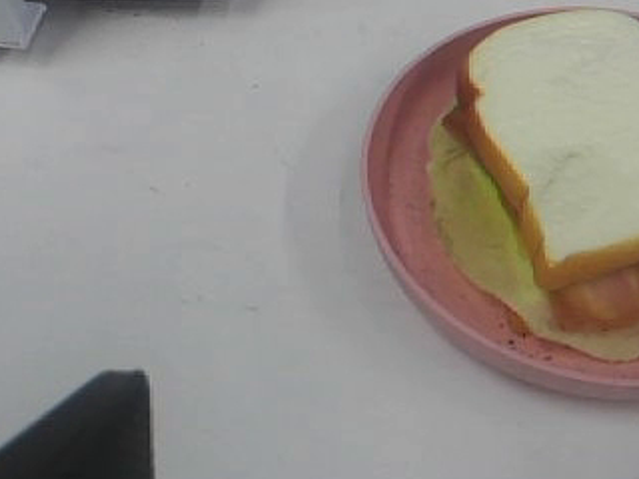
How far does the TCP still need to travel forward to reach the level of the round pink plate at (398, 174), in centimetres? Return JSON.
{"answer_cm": 32.3}
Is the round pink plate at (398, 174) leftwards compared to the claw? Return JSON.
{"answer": true}
